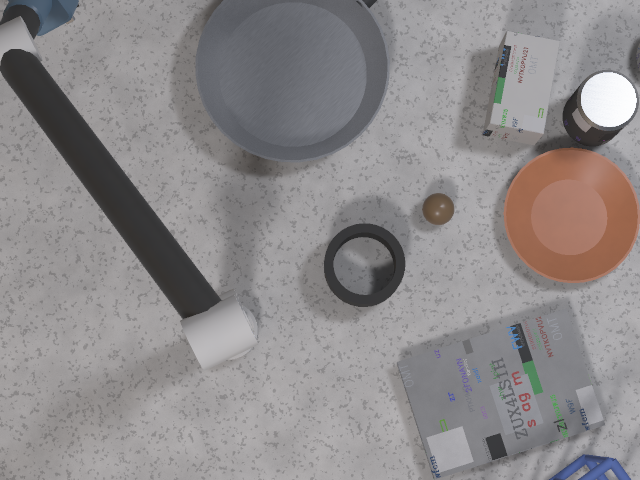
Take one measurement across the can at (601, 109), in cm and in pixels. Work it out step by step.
Real size ≈ 7.1 cm
Edges: (579, 87), (621, 129)
Apparent size = √((621 - 579)² + (129 - 87)²) = 59 px
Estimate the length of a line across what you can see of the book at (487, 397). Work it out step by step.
Real size ≈ 21.8 cm
Edges: (415, 421), (585, 366)
Apparent size = √((585 - 415)² + (421 - 366)²) = 179 px
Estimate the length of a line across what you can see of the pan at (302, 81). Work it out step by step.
Real size ≈ 23.7 cm
Edges: (196, 81), (388, 81)
Apparent size = 388 - 196 = 192 px
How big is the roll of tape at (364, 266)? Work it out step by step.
Real size ≈ 10.1 cm
Edges: (364, 223), (364, 306)
Apparent size = 306 - 223 = 83 px
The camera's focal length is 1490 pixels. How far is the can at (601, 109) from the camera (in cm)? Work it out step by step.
Depth = focal length × real size / apparent size = 1490 × 7.1 / 59 = 179.3 cm
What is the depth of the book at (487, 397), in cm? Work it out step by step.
Depth = focal length × real size / apparent size = 1490 × 21.8 / 179 = 181.5 cm
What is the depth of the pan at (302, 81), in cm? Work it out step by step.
Depth = focal length × real size / apparent size = 1490 × 23.7 / 192 = 183.9 cm
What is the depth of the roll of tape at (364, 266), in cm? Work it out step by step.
Depth = focal length × real size / apparent size = 1490 × 10.1 / 83 = 181.3 cm
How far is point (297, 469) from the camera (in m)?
1.817
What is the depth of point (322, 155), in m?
1.817
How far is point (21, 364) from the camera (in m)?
1.830
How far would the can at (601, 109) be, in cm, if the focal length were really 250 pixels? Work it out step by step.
Depth = focal length × real size / apparent size = 250 × 7.1 / 59 = 30.1 cm
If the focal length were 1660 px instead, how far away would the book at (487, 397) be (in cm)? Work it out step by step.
Depth = focal length × real size / apparent size = 1660 × 21.8 / 179 = 202.2 cm
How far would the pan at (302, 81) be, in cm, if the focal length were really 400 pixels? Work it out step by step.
Depth = focal length × real size / apparent size = 400 × 23.7 / 192 = 49.4 cm
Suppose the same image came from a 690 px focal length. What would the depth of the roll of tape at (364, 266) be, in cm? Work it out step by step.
Depth = focal length × real size / apparent size = 690 × 10.1 / 83 = 84.0 cm
